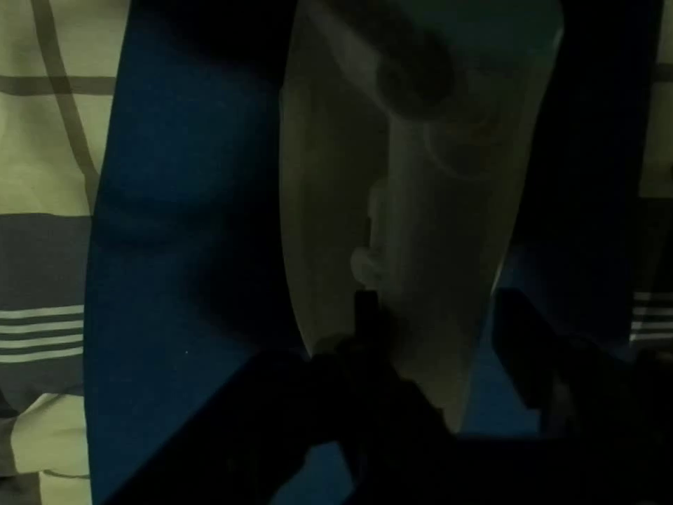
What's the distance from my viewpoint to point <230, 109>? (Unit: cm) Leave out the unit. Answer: 25.2
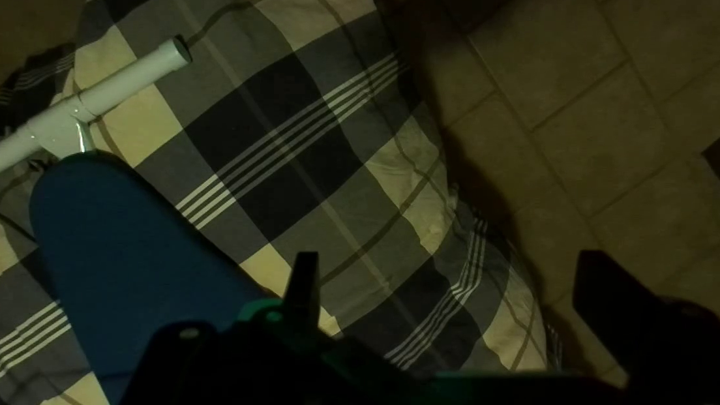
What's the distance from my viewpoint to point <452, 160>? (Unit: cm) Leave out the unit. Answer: 127.7
